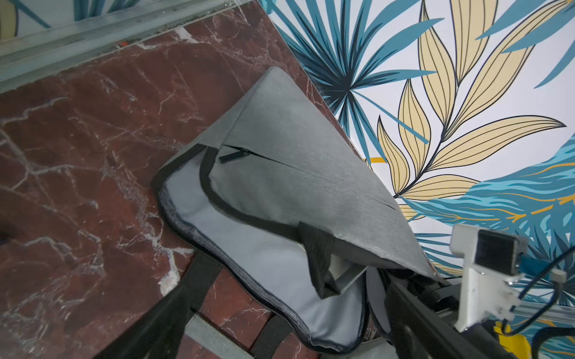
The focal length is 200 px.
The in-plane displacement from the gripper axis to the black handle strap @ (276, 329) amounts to 1.5 cm left and 22.9 cm down.
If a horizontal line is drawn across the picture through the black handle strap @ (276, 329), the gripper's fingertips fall above it.
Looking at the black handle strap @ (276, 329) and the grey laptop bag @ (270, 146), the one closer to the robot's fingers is the grey laptop bag.
